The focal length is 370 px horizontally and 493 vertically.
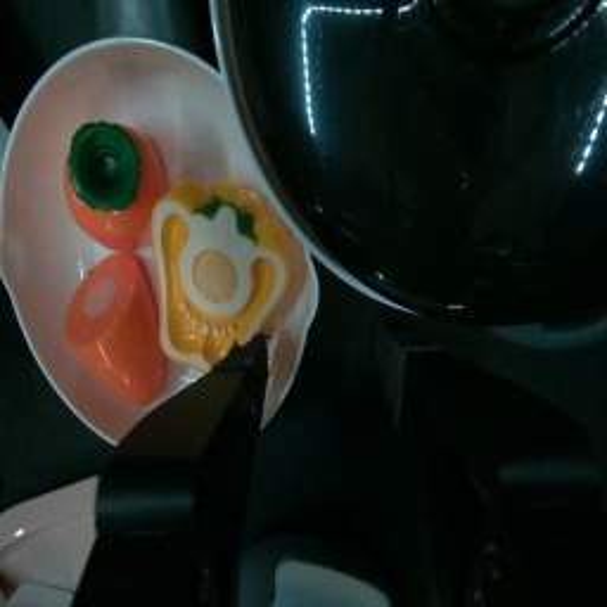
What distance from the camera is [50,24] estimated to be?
0.135 meters

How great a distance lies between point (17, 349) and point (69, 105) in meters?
0.093

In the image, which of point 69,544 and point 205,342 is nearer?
point 205,342

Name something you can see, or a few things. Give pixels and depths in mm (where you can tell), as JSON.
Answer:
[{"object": "shallow white dish", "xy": [62, 214]}, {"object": "yellow pepper slice", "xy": [219, 276], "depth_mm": 124}, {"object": "small round dark pan", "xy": [451, 143]}]

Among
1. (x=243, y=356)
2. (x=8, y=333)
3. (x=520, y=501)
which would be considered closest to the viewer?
(x=520, y=501)

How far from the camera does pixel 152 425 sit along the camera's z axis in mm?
83

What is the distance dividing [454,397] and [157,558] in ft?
0.226

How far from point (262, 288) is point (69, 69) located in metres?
0.084

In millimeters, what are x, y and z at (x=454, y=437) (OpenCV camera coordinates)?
(35, 24, 87)

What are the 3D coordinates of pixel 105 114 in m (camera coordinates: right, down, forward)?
(-0.073, -0.051, 0.135)

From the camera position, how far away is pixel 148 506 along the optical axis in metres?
0.070

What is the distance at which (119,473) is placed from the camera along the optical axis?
7.2 cm

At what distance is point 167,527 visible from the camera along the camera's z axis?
7.0 cm

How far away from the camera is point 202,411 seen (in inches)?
3.50

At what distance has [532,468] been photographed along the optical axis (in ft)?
0.233

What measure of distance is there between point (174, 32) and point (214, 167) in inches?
1.42

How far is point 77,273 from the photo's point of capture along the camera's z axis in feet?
0.496

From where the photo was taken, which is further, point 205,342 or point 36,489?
point 36,489
